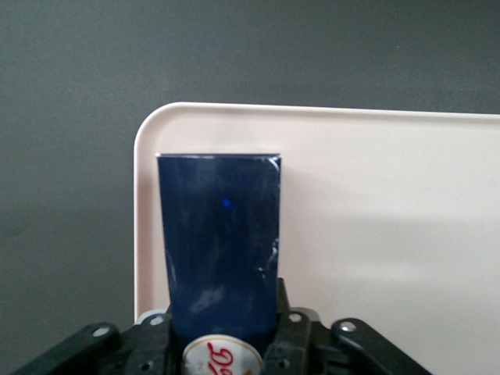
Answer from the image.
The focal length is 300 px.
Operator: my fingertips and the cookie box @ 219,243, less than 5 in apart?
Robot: Yes
